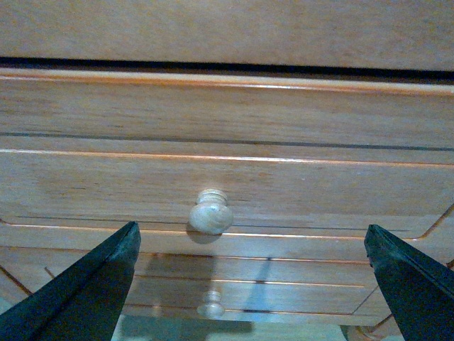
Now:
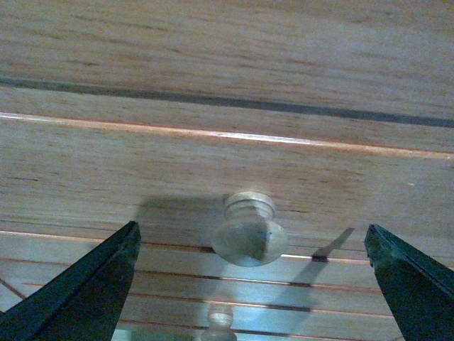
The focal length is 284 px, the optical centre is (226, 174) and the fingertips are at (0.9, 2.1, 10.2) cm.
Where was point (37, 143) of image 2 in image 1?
[87, 166]
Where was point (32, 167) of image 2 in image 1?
[83, 180]
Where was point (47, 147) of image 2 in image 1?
[92, 168]
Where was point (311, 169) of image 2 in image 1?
[242, 173]
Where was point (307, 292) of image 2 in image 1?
[269, 266]
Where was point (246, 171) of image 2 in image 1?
[206, 176]
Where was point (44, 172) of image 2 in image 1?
[89, 183]
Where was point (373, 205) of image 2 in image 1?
[287, 194]
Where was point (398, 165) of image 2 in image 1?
[291, 168]
